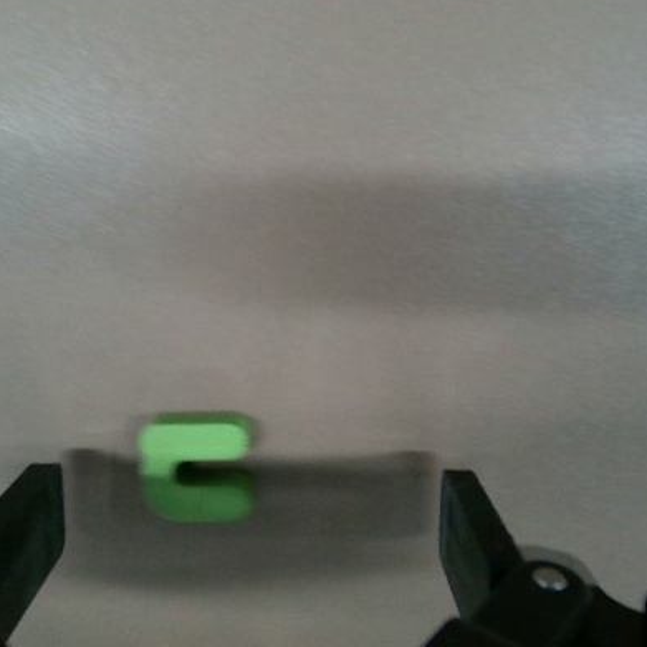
Q: What lateral correction lines the TCP up with the green letter @ (x=197, y=440)?
A: Left by 1.1 cm.
Q: Say whether I should move up or down, in my camera's view, to point at the green letter @ (x=197, y=440).
A: Up.
